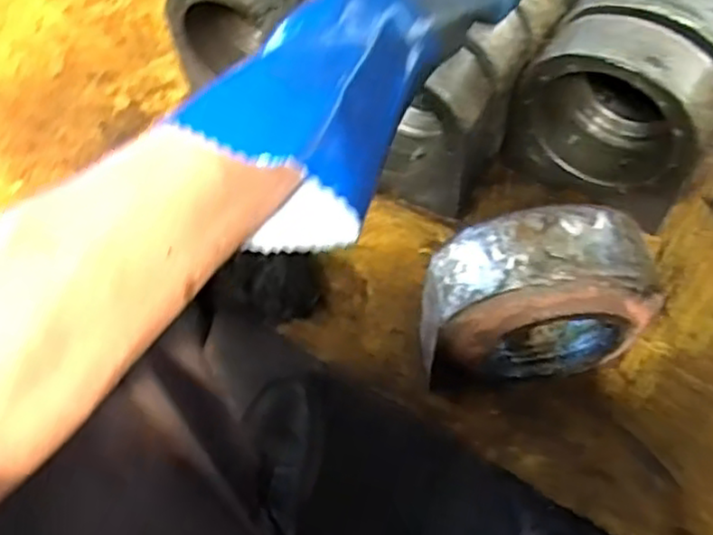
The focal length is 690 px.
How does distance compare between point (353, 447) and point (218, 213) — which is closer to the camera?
point (218, 213)

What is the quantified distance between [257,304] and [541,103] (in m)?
0.454

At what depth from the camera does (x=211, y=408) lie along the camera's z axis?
0.422 metres

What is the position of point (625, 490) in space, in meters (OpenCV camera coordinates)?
(0.292, 0.242, 0.765)

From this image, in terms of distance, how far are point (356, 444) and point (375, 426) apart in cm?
3.0

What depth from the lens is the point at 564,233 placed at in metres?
0.655

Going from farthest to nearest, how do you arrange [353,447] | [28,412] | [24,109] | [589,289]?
[24,109] > [353,447] > [589,289] > [28,412]

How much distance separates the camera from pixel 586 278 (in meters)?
0.629

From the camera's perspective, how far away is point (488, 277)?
651 mm

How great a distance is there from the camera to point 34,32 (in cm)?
123.6

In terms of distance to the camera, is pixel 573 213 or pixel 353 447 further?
pixel 353 447

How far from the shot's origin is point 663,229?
940 mm

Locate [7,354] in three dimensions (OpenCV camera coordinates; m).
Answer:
(-0.124, 0.031, 0.243)

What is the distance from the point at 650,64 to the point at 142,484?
0.680 meters

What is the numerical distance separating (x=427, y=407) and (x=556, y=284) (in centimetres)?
26.2

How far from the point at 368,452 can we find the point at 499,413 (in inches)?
6.53

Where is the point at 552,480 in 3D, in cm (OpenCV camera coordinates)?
(21.8, 23.7, 78.0)

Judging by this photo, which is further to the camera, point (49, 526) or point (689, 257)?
point (689, 257)

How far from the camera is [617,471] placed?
772mm

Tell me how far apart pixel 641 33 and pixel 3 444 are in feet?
2.553

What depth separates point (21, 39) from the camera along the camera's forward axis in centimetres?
123.1

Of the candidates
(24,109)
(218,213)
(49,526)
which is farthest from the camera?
(24,109)

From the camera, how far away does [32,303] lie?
0.249 meters
